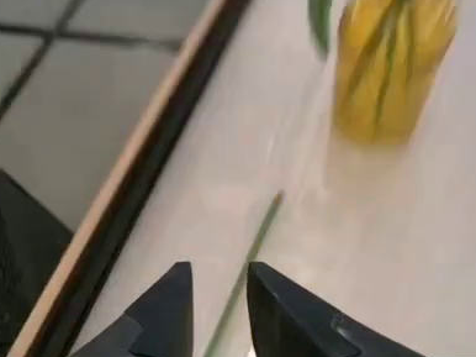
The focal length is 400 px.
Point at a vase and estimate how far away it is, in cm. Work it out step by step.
Pixel: (398, 22)
Edges: (338, 60), (438, 67)
Size in pixels = sqrt((438 - 338)^2 + (67 - 60)^2) = 100 px
Real size: about 6.2 cm
Distance from the camera = focal length * real size / size in pixels = 400 * 6.2 / 100 = 24.8 cm
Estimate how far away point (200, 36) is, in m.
0.40
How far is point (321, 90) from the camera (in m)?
0.34
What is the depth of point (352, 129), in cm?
29.9
